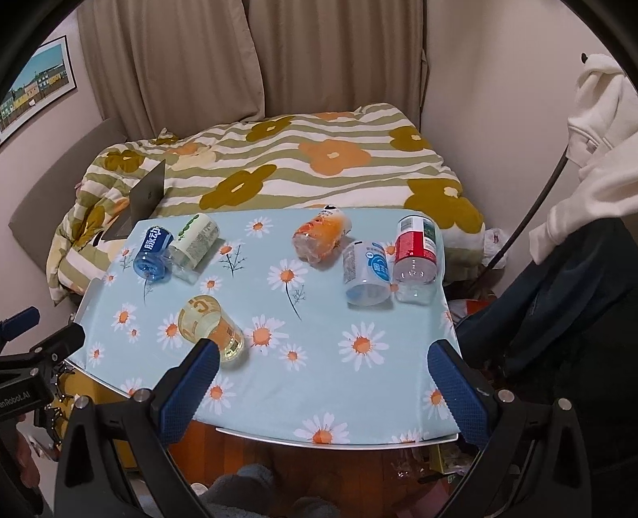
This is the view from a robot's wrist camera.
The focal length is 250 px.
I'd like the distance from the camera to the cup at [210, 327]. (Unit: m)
About 0.258 metres.
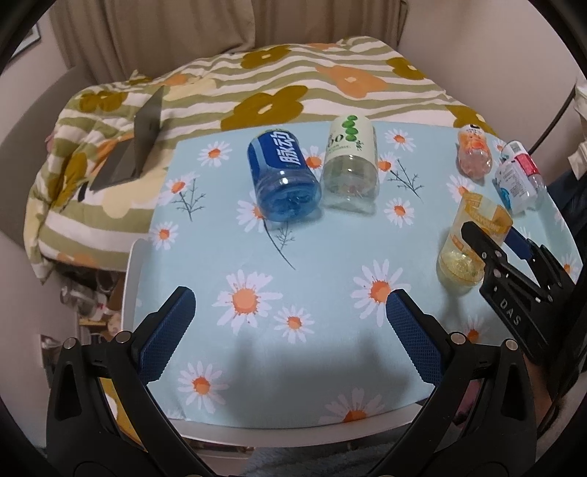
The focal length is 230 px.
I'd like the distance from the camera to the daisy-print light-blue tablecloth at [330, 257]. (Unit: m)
About 0.229 metres.
